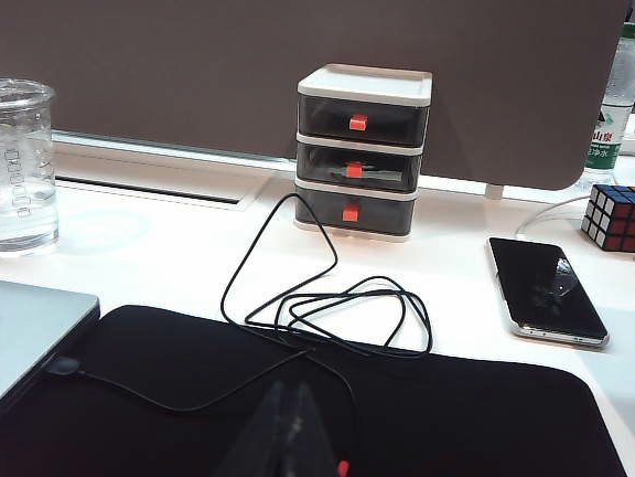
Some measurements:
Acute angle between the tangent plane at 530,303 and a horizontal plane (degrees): 1
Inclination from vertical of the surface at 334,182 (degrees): 9
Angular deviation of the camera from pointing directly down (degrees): 62
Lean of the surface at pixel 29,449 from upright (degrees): 88
